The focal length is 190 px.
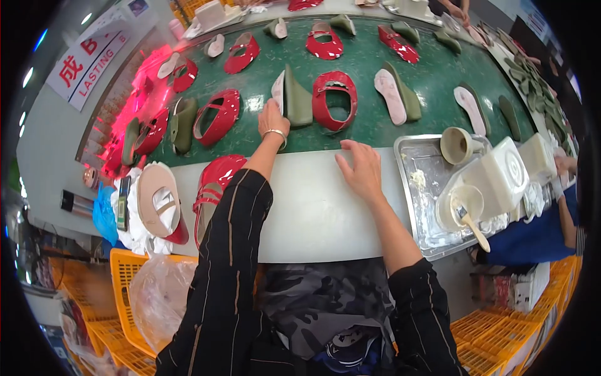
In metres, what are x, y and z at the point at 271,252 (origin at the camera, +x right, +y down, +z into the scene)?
(-0.054, 0.136, 0.370)

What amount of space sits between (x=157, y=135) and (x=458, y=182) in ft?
3.210

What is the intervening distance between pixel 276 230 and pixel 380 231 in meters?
0.204

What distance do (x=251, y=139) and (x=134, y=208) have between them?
40.6 cm

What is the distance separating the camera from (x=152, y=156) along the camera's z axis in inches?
23.60

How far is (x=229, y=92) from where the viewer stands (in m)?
0.591

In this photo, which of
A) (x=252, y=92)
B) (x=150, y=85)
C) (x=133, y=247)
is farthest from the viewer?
(x=150, y=85)

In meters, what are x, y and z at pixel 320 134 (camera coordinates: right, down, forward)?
(0.061, -0.139, 0.517)

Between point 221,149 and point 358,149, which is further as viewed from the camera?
point 221,149

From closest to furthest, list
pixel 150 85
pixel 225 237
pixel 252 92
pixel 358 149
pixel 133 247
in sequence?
1. pixel 225 237
2. pixel 358 149
3. pixel 133 247
4. pixel 252 92
5. pixel 150 85

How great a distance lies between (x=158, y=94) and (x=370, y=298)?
49.10 inches

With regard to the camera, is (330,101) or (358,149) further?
(330,101)

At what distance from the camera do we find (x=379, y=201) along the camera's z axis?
0.340m

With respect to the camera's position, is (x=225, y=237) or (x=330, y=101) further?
(x=330, y=101)

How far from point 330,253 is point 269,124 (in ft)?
1.042

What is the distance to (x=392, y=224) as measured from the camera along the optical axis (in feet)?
1.043

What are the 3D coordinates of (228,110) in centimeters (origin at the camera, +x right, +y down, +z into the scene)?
(-21.2, -22.4, 52.5)

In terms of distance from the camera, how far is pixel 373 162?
375 mm

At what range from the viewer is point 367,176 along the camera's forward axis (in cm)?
35.5

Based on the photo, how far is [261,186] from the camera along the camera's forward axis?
0.322 metres

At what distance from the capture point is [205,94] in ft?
2.076

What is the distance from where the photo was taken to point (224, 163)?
0.460 meters

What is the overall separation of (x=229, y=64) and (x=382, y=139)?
0.682 meters
